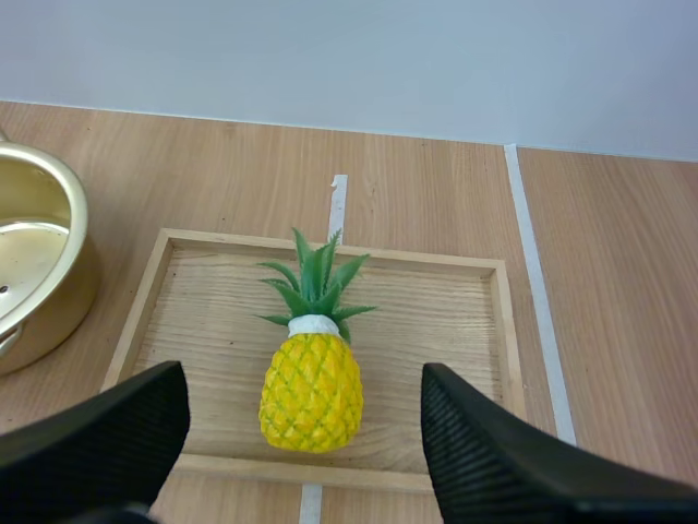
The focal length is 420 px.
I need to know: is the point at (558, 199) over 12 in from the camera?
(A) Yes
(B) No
(A)
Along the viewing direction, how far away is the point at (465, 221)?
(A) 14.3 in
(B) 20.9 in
(A)
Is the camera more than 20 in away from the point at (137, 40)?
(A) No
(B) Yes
(A)
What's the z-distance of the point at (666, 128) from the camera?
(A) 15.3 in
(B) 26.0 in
(A)
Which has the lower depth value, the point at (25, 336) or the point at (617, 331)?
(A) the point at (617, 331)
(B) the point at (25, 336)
(B)
